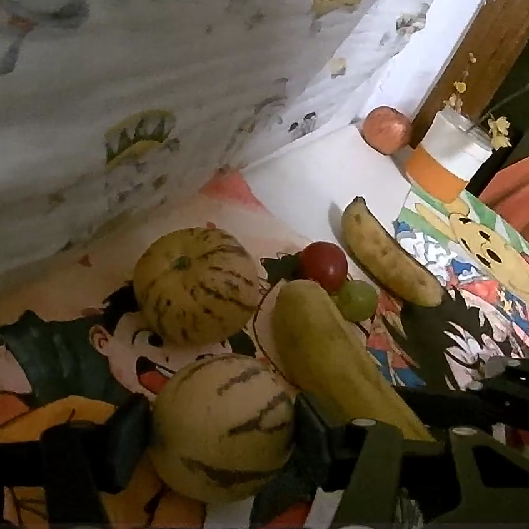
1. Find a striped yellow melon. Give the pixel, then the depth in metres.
(x=222, y=430), 0.130 m
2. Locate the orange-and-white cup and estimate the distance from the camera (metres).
(x=449, y=158), 0.480 m
